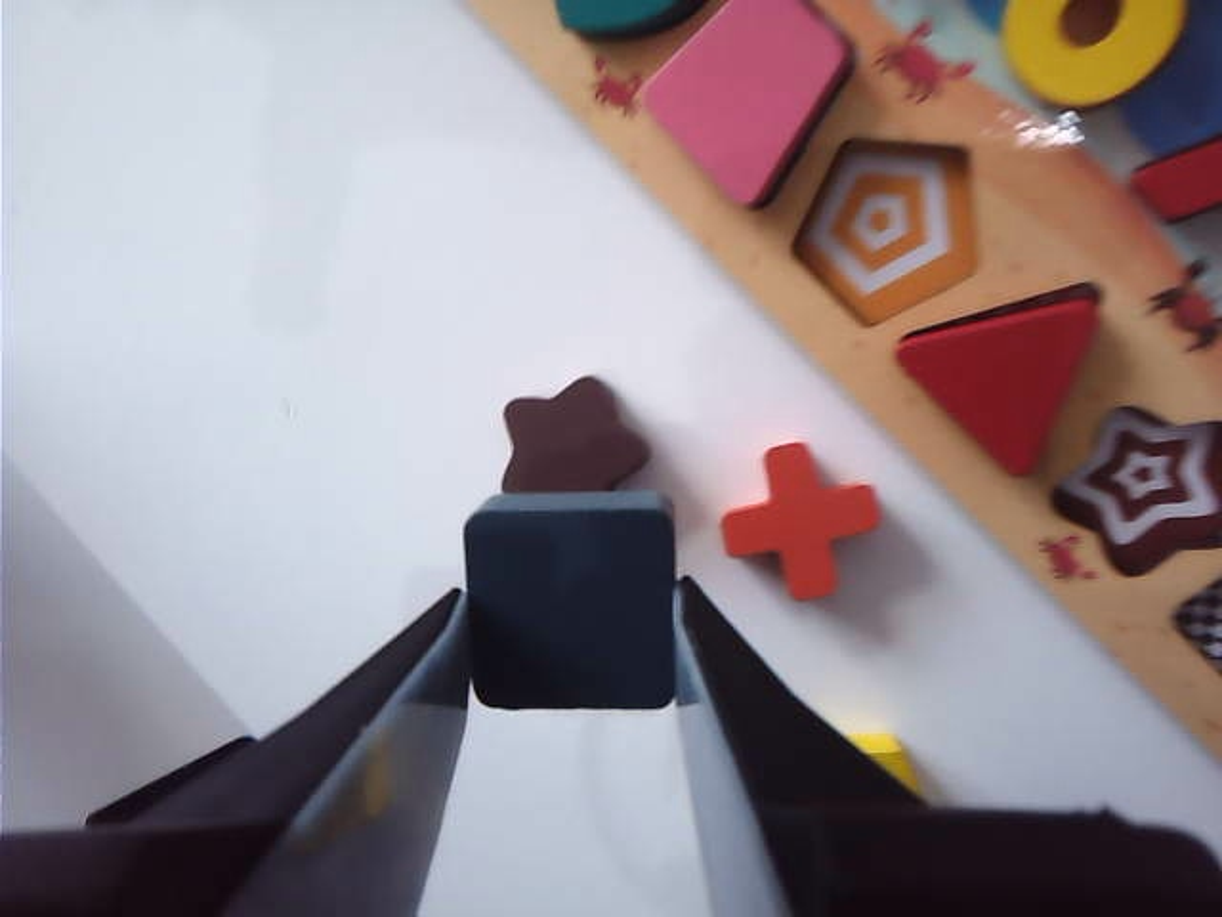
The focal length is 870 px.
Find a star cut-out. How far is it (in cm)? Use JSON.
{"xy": [1148, 488], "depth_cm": 18.6}
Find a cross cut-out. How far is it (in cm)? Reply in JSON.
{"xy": [808, 514], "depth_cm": 19.9}
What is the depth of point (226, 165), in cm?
22.7
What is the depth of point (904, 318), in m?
0.191
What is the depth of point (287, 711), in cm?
23.2
